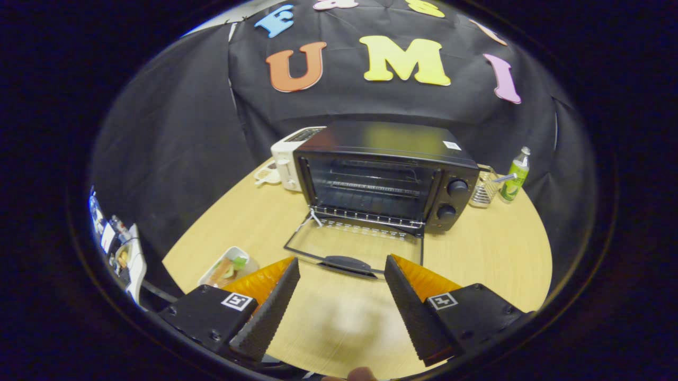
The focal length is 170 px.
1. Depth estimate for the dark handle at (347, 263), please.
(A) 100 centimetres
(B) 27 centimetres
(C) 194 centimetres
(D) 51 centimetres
(B)
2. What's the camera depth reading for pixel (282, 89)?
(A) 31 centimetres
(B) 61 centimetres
(B)
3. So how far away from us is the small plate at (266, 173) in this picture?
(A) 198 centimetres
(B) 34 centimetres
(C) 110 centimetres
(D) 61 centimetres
(D)
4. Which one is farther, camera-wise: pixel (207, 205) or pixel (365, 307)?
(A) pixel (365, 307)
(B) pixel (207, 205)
(B)
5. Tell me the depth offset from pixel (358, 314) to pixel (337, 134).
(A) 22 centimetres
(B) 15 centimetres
(B)
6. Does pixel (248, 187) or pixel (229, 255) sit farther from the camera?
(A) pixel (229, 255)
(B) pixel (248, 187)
(B)
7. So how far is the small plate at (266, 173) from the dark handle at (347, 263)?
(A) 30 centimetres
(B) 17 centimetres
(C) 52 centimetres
(C)
